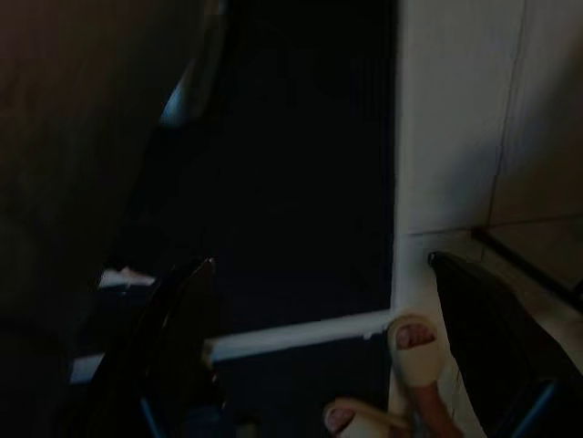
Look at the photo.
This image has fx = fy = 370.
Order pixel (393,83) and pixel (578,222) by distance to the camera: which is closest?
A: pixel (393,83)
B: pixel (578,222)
A: pixel (393,83)
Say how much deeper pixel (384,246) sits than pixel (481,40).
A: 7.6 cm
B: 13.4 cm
B: 13.4 cm
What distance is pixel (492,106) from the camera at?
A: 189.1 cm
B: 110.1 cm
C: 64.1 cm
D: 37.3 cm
C: 64.1 cm
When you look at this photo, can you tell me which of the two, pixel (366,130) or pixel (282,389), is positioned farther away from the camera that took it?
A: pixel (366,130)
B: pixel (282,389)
B: pixel (282,389)
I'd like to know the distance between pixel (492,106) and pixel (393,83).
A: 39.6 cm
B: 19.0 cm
B: 19.0 cm
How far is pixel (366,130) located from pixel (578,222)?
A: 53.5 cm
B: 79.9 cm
A: 53.5 cm
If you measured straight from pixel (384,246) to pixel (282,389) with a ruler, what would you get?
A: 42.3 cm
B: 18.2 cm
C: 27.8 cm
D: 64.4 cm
A: 42.3 cm
